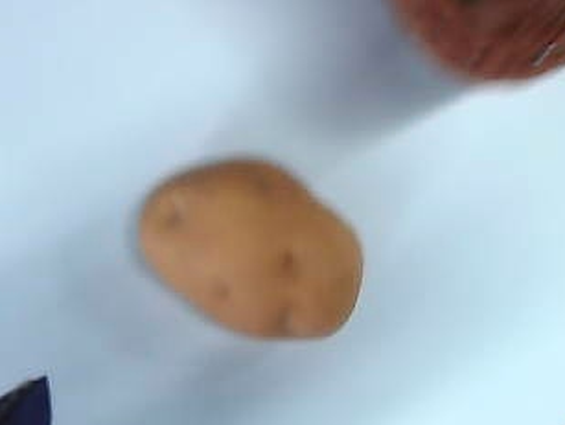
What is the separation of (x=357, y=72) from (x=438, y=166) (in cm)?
5.8

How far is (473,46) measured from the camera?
0.971 ft

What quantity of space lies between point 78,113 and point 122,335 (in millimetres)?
99

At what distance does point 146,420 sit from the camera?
1.157ft

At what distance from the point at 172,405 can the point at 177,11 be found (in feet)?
0.577

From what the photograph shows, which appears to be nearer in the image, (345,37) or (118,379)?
(118,379)

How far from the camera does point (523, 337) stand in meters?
0.370

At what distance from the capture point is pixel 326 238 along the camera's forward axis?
319 mm

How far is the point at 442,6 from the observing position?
0.294m

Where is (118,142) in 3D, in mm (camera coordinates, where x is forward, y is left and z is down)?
(373, 72, -31)

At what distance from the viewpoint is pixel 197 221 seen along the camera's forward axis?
31.2cm

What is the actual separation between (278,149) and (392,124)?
5.5 centimetres

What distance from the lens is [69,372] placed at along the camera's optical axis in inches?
13.84

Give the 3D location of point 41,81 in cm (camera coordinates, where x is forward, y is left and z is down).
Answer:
(37.5, 10.5, -5.7)

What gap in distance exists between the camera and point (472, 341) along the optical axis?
36.8 cm

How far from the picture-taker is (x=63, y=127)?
0.372m

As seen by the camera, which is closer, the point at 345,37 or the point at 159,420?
the point at 159,420

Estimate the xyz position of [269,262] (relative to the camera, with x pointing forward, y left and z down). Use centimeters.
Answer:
(30.8, 0.5, 1.8)

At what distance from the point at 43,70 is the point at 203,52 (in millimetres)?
70
